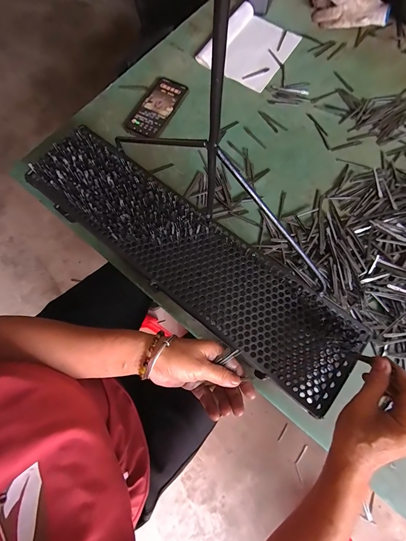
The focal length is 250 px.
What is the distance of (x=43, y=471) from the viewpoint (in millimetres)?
213

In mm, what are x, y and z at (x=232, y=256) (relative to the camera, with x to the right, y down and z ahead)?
(47, -23, 398)

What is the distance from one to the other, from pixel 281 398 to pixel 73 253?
104.7 centimetres

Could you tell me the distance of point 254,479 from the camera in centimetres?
89.4

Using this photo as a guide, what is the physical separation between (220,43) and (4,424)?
33.3 cm

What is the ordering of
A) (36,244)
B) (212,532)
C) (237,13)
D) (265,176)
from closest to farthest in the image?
(265,176) < (237,13) < (212,532) < (36,244)

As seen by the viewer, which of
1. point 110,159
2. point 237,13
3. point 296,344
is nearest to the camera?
point 296,344

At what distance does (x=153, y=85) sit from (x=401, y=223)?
586 mm

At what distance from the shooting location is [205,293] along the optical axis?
38.2cm

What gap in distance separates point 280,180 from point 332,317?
29.1 cm

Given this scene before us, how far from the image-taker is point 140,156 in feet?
1.796

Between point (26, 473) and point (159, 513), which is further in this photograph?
point (159, 513)

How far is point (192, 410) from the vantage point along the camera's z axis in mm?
427

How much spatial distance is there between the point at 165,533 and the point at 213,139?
47.72 inches

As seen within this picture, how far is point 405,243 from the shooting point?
447 mm

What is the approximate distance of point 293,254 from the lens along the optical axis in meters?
0.448

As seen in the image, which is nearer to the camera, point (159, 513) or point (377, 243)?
point (377, 243)

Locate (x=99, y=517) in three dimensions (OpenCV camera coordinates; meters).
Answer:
(-0.088, 0.210, 0.215)

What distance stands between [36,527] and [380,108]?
825 millimetres

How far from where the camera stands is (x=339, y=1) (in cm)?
61.0

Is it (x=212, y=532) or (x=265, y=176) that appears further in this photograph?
(x=212, y=532)

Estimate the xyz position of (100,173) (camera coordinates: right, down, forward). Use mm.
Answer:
(-169, -160, 418)

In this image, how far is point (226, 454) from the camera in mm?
914
